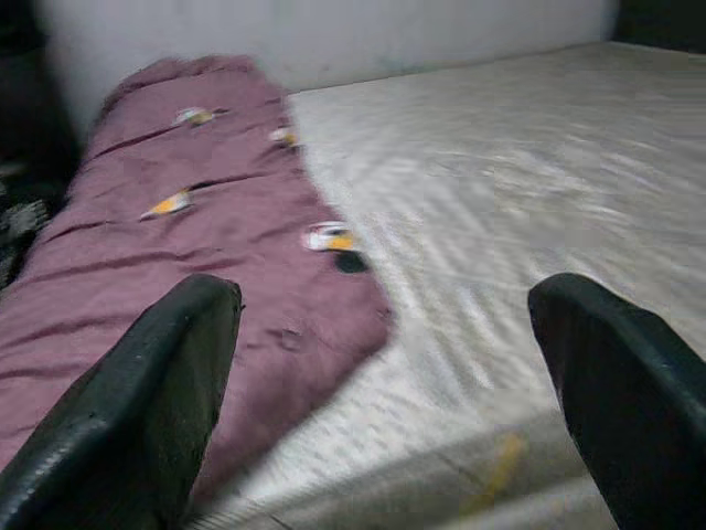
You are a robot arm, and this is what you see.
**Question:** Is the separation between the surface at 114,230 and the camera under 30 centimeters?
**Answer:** no

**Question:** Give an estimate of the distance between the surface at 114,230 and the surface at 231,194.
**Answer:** 19.1 centimeters

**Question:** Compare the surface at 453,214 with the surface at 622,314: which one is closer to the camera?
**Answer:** the surface at 622,314

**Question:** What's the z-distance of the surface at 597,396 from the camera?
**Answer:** 7.8 centimeters

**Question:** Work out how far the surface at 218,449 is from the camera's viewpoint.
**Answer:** 32.5 centimeters

